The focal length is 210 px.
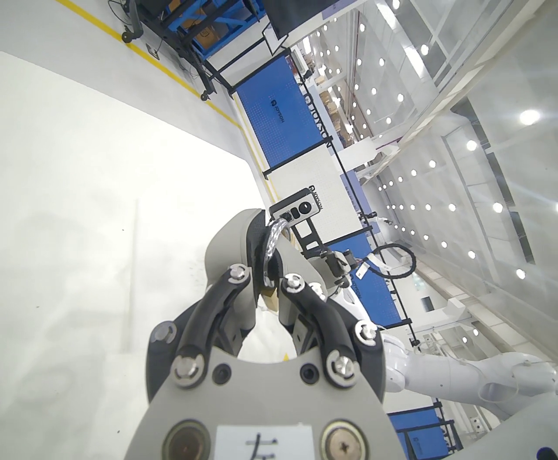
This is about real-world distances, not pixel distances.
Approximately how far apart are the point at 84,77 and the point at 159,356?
162.7 cm

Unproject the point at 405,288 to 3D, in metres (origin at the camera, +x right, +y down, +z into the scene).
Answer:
(3.676, 1.599, 5.591)

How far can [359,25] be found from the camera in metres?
4.53

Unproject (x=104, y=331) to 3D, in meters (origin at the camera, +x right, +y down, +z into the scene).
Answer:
(-0.169, 0.103, 0.202)

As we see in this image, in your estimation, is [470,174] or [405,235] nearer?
[470,174]

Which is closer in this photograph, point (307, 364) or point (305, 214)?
point (307, 364)

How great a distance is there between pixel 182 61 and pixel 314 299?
2.98 metres

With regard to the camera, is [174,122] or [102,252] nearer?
[102,252]

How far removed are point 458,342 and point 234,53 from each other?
7.88 meters

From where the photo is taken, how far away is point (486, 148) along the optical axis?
3.53m

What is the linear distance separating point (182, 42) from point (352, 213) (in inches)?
110.72

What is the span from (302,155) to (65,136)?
317.1 centimetres

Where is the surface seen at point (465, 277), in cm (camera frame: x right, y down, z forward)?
(518.6, 125.7, 527.8)

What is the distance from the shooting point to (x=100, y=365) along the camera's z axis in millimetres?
189

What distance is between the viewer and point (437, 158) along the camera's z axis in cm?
469.5

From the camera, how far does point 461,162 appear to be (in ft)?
13.69

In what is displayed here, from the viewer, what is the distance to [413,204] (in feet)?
20.23

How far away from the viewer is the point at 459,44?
2941mm

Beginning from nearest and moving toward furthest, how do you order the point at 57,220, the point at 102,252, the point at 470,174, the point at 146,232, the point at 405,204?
1. the point at 57,220
2. the point at 102,252
3. the point at 146,232
4. the point at 470,174
5. the point at 405,204

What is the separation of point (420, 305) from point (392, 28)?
6474 mm

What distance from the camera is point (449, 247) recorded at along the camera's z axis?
18.009 feet

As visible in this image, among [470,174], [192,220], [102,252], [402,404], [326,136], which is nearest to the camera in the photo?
[102,252]

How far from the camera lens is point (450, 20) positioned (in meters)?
2.85
